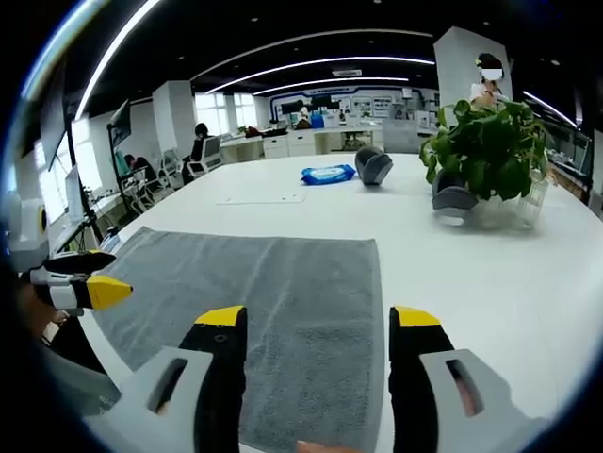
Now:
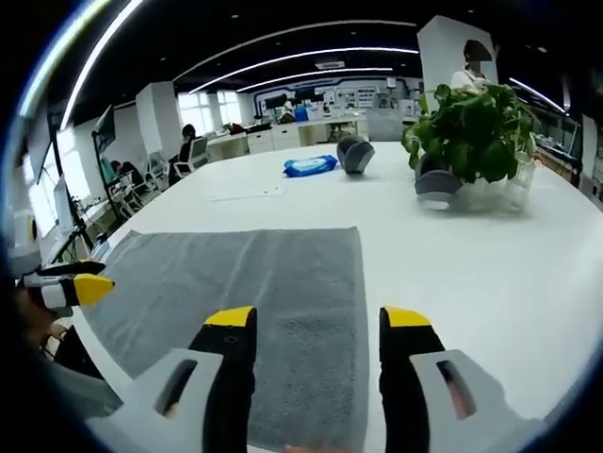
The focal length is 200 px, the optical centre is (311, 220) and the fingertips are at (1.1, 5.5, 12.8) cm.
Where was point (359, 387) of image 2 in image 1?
[373, 397]
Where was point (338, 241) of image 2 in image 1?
[356, 252]
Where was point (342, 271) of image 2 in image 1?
[360, 282]
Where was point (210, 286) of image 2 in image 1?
[225, 290]
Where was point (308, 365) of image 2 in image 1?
[325, 374]
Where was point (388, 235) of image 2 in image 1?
[405, 249]
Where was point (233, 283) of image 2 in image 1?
[250, 289]
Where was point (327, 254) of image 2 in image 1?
[345, 265]
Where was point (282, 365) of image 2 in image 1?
[299, 374]
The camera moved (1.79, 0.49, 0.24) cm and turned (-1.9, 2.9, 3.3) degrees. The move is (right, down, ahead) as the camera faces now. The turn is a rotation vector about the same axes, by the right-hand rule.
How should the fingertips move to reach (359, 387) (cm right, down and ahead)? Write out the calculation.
Same point in image 1: (373, 397)
Lens distortion: too large to triangulate
Estimated depth ≈ 13.5 cm
Right of the camera ≈ 4.5 cm
Down from the camera ≈ 15.8 cm
From the fingertips = (right, down, depth) − fingertips = (4.5, 15.8, 13.5) − (1.1, 5.5, 12.8) = (3.4, 10.3, 0.7) cm
Would the fingertips close on that exact spot? no
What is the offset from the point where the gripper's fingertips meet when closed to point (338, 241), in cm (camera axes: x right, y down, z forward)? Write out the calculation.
Same point in image 1: (356, 252)
Lens distortion: small
With the camera's turn undone = (356, 252) rotated by (1.9, -2.9, -3.3) degrees = (347, 243)
Parallax in x = 347 − 338 = 9 px, too small to triangulate
Estimated depth ≈ 33.0 cm
Right of the camera = (x − centre x) × depth ÷ focal length = (338 − 311) × 33.0 ÷ 200 = 4.5 cm
Down from the camera = (y − centre y) × depth ÷ focal length = (241 − 220) × 33.0 ÷ 200 = 3.5 cm
From the fingertips = (right, down, depth) − fingertips = (4.5, 3.5, 33.0) − (1.1, 5.5, 12.8) = (3.4, -2.0, 20.2) cm
Would the fingertips close on that exact spot? no
